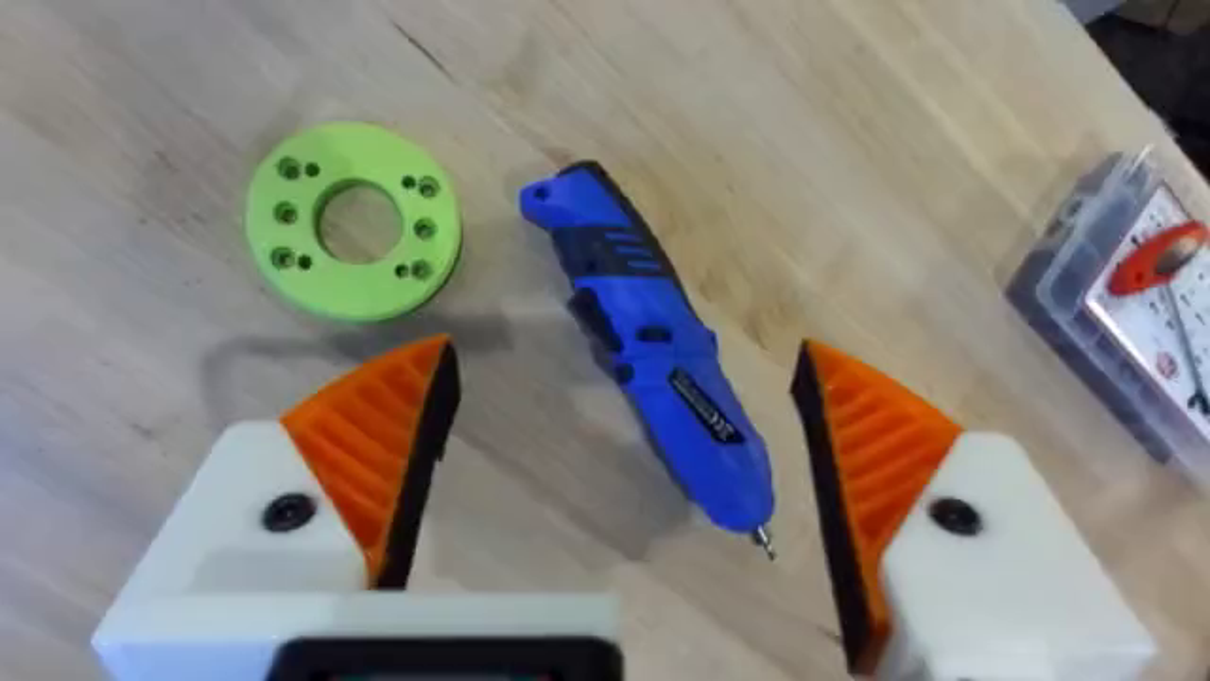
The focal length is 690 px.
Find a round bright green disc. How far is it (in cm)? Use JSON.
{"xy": [352, 218], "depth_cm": 31.9}
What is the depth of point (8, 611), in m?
0.281
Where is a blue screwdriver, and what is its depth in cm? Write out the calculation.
Position in the image: (653, 369)
Endpoints: (620, 388), (713, 333)
Size in pixels = sqrt((713 - 620)^2 + (388 - 333)^2) = 108 px
Actual size: about 5.3 cm
Depth = focal length * actual size / size in pixels = 690 * 5.3 / 108 = 33.9 cm
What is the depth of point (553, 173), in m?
0.350
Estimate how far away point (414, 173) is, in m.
0.310
